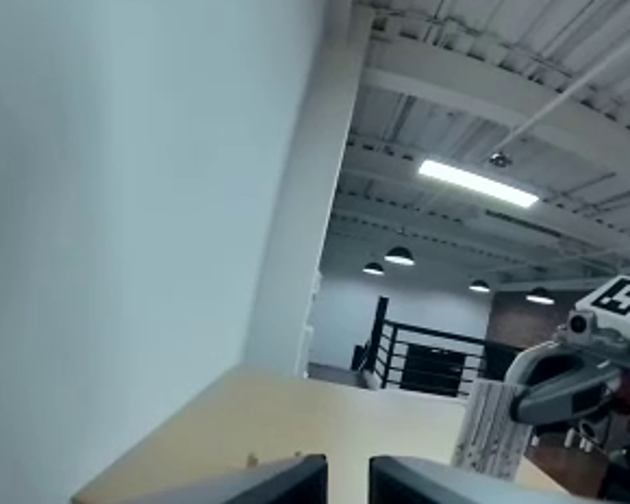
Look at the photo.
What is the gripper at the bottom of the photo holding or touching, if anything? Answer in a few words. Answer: Nothing that can be seen
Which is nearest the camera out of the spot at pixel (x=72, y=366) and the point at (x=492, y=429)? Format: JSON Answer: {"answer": "point at (x=492, y=429)"}
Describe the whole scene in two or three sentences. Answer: The camera looks across a pale wooden surface beside a plain, light-coloured wall, with two dark gripper tips at the bottom edge. On the right is some grey and white equipment with a black-and-white marker on it. Behind is a large room with a black railing, hanging lamps and a high ceiling with exposed beams.
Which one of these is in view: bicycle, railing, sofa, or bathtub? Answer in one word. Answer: Railing
